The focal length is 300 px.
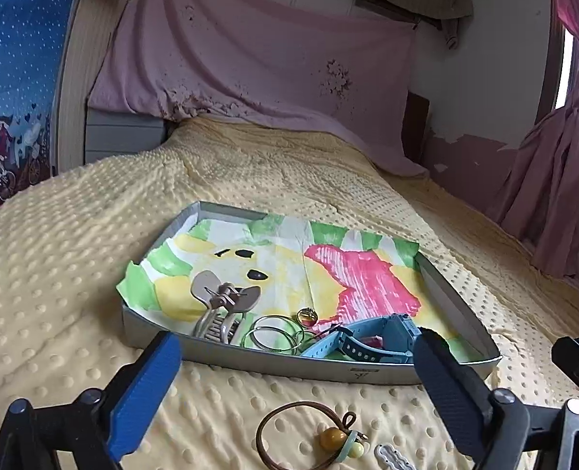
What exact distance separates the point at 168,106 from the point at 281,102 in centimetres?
56.8

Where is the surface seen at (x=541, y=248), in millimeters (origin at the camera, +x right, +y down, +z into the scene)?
(838, 30, 729)

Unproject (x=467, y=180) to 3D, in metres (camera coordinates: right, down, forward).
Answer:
(0.939, -0.302, 1.357)

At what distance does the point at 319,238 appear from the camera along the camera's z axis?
1.386 feet

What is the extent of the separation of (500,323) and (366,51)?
171.8 centimetres

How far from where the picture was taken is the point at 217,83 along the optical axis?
4.229 ft

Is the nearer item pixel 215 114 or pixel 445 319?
pixel 445 319

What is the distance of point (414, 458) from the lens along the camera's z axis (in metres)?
0.152

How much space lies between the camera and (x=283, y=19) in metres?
1.394

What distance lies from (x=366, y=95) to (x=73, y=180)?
5.328 ft

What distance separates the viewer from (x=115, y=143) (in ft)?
3.880

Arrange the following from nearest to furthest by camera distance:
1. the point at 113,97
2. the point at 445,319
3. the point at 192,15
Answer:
the point at 445,319 < the point at 113,97 < the point at 192,15

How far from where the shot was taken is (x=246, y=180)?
606mm

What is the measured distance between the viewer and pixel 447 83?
1.540 m

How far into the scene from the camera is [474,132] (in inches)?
51.99

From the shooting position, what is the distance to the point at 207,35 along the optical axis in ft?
4.259

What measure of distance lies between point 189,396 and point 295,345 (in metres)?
0.101

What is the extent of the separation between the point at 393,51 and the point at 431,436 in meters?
1.958

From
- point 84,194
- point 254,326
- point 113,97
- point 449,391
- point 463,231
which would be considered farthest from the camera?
point 113,97

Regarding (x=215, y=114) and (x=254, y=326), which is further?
(x=215, y=114)

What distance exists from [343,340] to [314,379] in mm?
47

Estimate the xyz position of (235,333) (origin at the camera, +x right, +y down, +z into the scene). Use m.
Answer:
(-0.045, 0.081, 0.233)

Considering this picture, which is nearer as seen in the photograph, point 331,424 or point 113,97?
point 331,424
